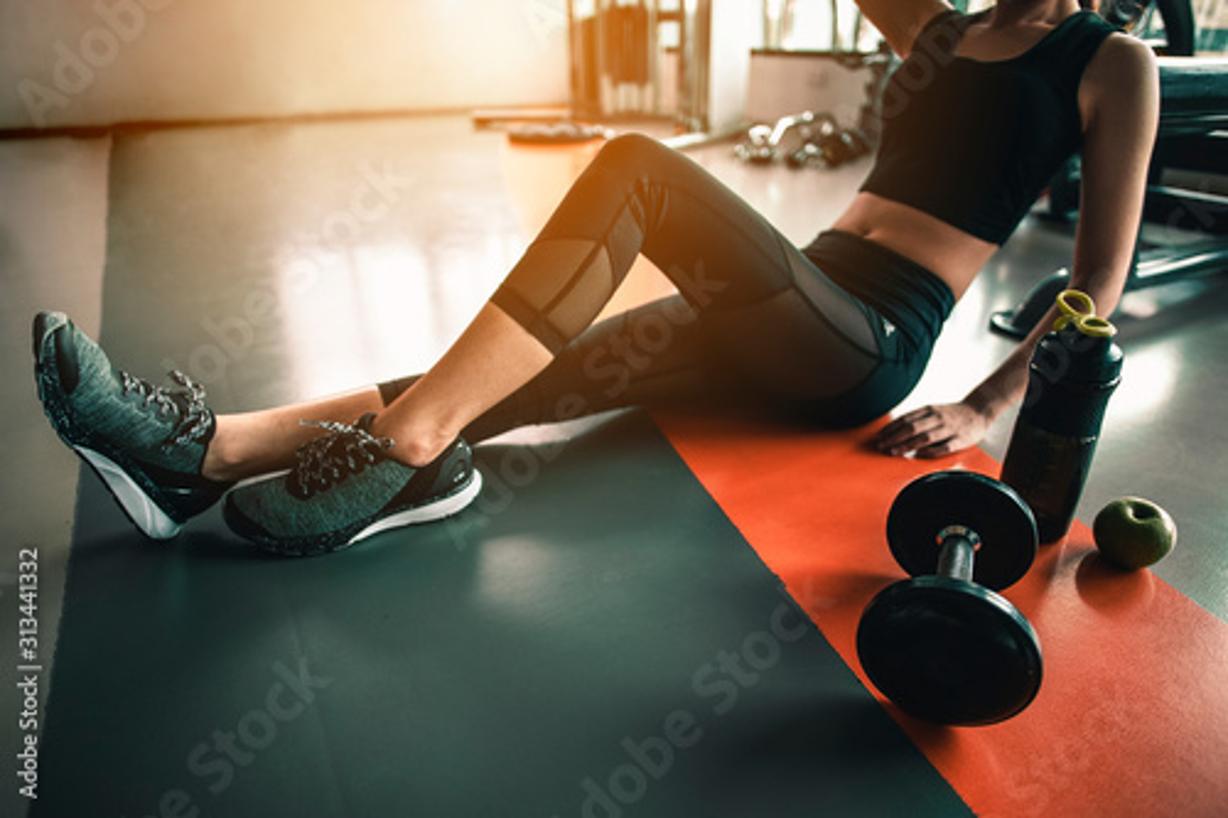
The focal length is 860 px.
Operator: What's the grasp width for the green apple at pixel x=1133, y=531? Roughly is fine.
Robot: 3 inches.
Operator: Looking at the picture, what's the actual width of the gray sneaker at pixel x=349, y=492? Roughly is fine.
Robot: 5 inches.
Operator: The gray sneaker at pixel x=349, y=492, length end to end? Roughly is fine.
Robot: 10 inches.
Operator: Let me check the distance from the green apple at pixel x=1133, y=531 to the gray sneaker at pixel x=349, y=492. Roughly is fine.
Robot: 30 inches.
